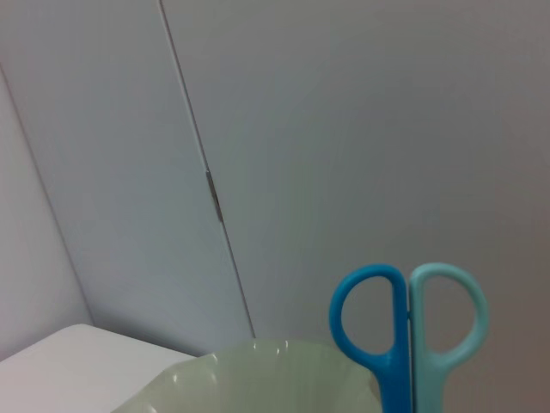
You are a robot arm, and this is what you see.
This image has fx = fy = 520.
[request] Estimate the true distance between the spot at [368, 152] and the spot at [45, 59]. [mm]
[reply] approx. 446mm
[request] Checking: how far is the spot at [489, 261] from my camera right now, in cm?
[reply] approx. 29.8cm
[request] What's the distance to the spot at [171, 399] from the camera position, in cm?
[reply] approx. 43.9cm
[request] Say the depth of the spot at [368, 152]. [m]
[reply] approx. 0.328m
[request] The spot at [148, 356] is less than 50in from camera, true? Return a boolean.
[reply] true
